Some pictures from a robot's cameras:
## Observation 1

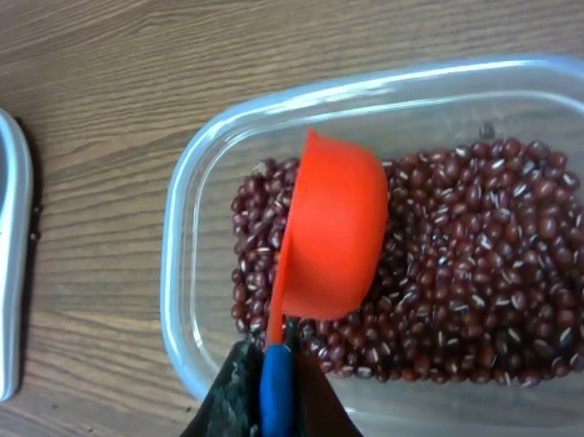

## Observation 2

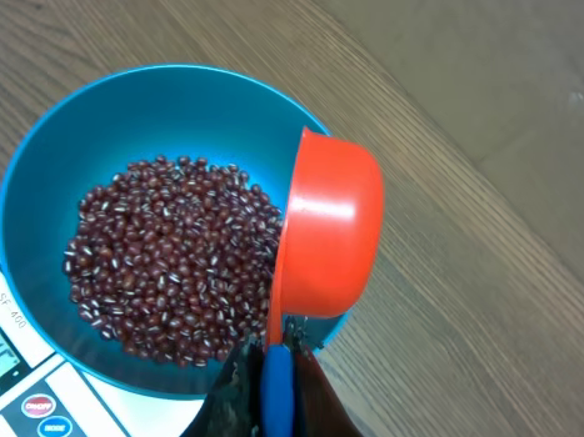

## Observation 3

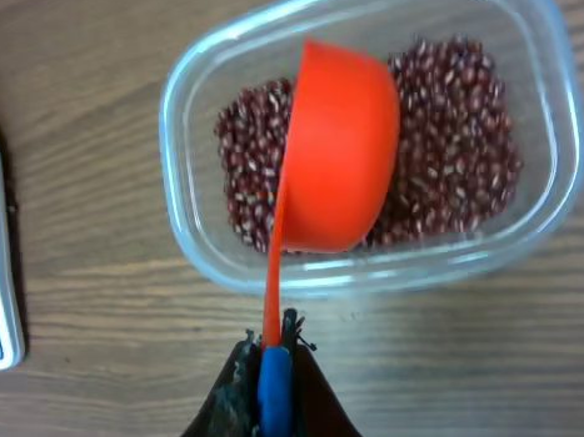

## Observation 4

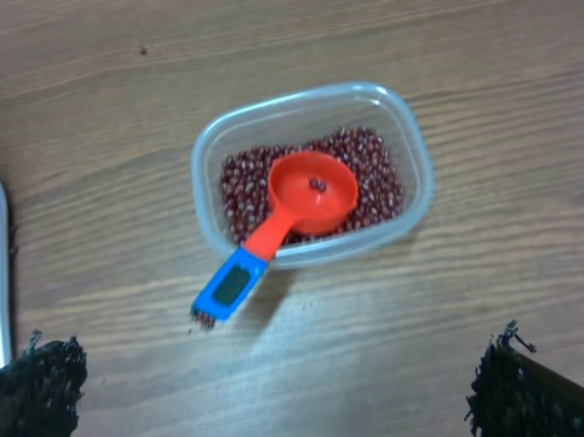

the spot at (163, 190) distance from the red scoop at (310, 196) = 14 centimeters
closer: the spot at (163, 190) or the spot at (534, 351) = the spot at (534, 351)
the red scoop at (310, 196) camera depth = 31 centimeters
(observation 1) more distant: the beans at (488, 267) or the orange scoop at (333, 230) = the beans
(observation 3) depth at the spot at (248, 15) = 17 centimeters
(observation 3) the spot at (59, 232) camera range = 29 centimeters
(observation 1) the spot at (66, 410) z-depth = 26 centimeters
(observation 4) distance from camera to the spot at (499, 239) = 33 centimeters
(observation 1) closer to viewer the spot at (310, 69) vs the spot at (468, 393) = the spot at (468, 393)
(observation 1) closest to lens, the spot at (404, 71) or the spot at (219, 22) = the spot at (404, 71)
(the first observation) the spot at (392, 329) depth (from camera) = 16 centimeters
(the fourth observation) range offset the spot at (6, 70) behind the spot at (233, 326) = 9 centimeters
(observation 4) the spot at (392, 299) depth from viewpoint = 32 centimeters
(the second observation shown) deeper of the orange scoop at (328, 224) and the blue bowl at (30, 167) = the blue bowl
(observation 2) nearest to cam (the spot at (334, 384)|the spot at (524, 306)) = the spot at (334, 384)
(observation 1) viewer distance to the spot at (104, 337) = 26 centimeters
